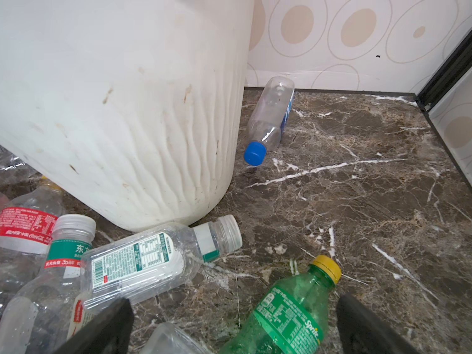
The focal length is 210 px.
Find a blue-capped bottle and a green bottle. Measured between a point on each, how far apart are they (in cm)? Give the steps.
Blue-capped bottle: pixel (269, 117), depth: about 32.1 cm
Green bottle: pixel (275, 343), depth: about 17.9 cm
Gap across the image: about 22.4 cm
Depth gap = 32.1 - 17.9 = 14.2 cm
Total distance = sqrt(gap across the image^2 + depth gap^2) = sqrt(22.4^2 + 14.2^2) = 26.5 cm
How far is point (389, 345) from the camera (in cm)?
6.5
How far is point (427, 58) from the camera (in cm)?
41.8
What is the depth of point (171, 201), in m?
0.217
